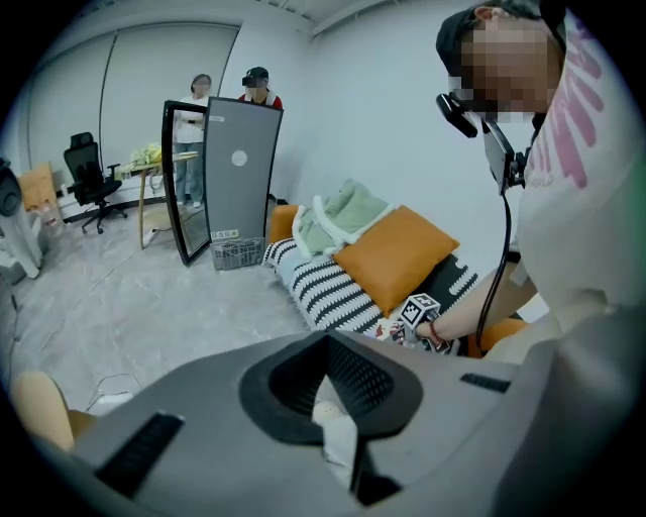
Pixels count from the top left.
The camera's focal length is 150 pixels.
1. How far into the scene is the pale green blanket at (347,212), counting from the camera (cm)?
73.3 cm
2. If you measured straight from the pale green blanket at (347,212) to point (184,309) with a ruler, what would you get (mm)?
995 mm
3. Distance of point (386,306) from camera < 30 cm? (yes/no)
No
